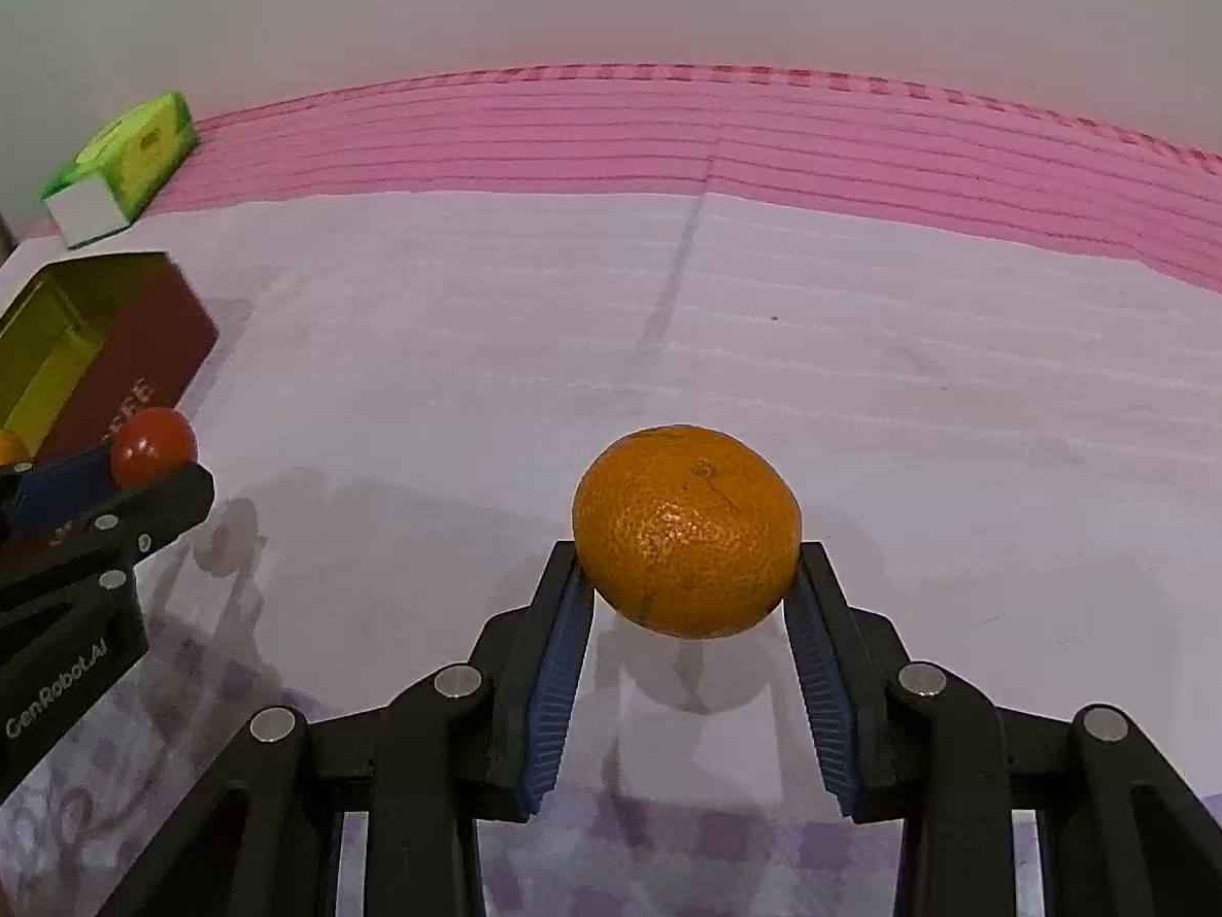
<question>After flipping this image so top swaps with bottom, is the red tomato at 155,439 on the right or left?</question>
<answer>Left.</answer>
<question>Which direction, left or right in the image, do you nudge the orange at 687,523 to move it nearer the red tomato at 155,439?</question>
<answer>Left.</answer>
